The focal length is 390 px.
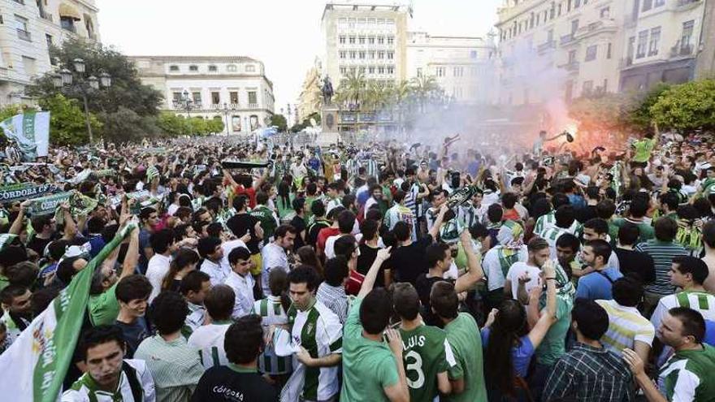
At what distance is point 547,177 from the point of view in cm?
838

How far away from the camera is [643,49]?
3042 cm

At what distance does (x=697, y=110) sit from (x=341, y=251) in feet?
78.4

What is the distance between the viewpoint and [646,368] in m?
3.02

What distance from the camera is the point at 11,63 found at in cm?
2830

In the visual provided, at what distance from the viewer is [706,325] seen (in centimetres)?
278

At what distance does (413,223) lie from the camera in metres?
6.36

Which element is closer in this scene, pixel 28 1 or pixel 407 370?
pixel 407 370

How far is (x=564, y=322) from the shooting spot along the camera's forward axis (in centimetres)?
291

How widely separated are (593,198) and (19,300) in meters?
6.93

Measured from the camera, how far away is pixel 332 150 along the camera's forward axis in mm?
20781

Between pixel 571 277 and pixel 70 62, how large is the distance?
112ft

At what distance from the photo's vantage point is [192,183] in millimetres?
9773

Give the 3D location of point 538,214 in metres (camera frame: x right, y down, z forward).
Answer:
(2.52, 0.19, 5.37)

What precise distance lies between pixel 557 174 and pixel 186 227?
26.6 ft

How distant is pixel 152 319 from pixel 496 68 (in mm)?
43694

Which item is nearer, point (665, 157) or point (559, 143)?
point (665, 157)

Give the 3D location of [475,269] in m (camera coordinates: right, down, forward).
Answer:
(1.04, 0.60, 3.40)

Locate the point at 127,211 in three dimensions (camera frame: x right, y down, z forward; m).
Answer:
(-3.41, 0.16, 5.73)

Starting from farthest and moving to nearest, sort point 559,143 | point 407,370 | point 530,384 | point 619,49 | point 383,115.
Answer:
point 383,115 → point 619,49 → point 559,143 → point 530,384 → point 407,370

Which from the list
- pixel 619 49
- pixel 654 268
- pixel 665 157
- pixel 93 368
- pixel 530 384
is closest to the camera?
pixel 93 368

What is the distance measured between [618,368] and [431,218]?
4.24 m

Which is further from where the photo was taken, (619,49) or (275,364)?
(619,49)
